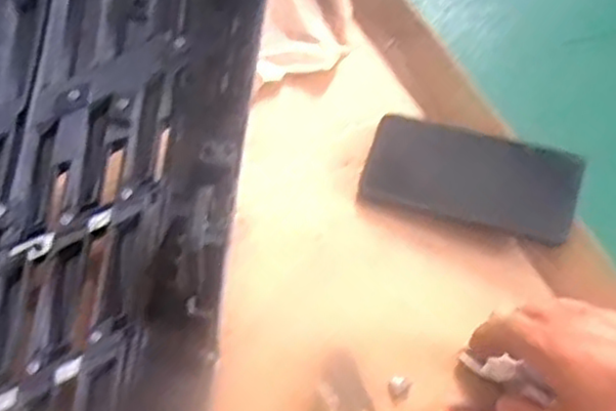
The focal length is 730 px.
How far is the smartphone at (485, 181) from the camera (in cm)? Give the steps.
Edges: (367, 154), (576, 203)
Actual size across the line of sight ≈ 17.2 cm
Apparent size = √((576 − 367)² + (203 − 154)²) = 215 px
Distance from the camera = focal length × actual size ÷ apparent size = 730 × 17.2 ÷ 215 = 58.4 cm
